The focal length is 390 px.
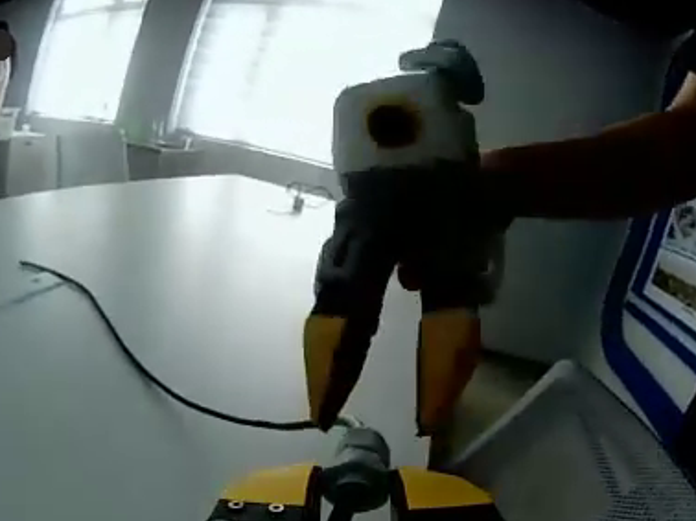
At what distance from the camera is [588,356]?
2.042 meters

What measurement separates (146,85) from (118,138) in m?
1.455

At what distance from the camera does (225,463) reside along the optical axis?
29.3cm

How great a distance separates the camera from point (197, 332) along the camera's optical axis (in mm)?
484

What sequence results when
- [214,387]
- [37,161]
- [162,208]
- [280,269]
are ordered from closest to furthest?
1. [214,387]
2. [280,269]
3. [162,208]
4. [37,161]

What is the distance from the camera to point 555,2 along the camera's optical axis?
71.82 inches

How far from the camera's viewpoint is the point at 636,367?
58.15 inches

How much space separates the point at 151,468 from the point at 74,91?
4.387m

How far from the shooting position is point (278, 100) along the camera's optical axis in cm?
254.6

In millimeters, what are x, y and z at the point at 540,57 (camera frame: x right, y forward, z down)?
(1152, 1938, -1260)

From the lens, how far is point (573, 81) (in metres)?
1.903

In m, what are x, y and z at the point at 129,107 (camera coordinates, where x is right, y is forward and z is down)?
(-1.915, 2.874, -1.386)

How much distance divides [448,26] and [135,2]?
2920mm

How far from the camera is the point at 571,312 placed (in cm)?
219.8

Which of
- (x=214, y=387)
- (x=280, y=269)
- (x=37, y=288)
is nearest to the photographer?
(x=214, y=387)

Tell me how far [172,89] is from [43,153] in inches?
52.95

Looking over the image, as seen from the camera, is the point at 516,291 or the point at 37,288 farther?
the point at 516,291

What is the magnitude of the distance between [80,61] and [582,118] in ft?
14.854

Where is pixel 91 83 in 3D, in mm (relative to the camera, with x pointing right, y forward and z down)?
(-2561, 3001, -1832)

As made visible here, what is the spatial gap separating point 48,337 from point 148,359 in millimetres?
138

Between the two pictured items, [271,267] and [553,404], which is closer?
[553,404]

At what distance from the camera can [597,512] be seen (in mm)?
199

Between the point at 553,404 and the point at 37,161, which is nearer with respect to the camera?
the point at 553,404
